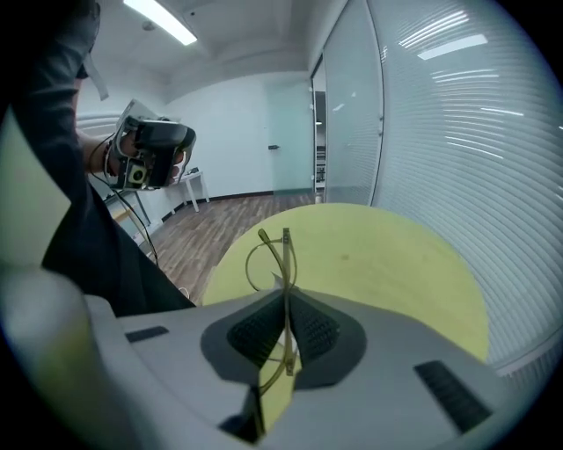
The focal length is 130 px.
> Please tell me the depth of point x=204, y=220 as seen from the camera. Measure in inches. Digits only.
79.1
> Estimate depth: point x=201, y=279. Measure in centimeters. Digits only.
106.4
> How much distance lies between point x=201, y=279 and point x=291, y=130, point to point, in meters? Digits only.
2.701
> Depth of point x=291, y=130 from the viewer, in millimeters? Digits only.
2204
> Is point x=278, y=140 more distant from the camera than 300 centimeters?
No.
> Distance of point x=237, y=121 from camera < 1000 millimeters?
No.
